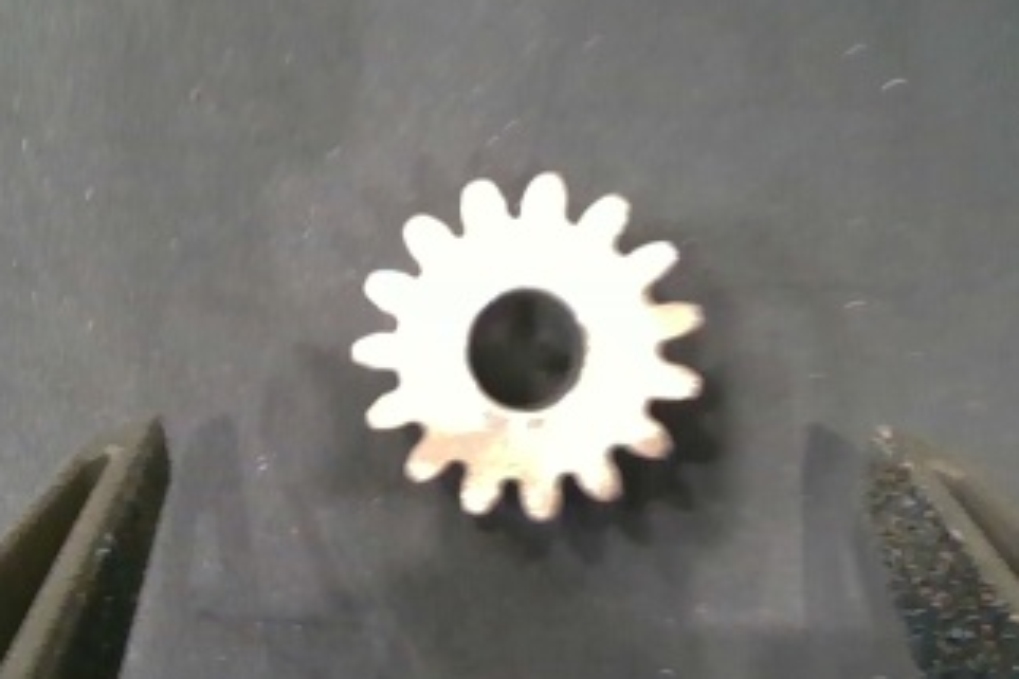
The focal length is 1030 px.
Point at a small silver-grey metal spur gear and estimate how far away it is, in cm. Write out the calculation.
Pixel: (531, 261)
Edge pixels: (526, 191), (526, 509)
Span in the image = 509 − 191 = 318 px
Actual span ≈ 4.0 cm
Distance from the camera = focal length × actual span ÷ span in the image = 1030 × 4.0 ÷ 318 = 13.0 cm
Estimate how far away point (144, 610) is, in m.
0.157
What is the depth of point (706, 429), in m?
0.151
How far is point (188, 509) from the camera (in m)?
0.154
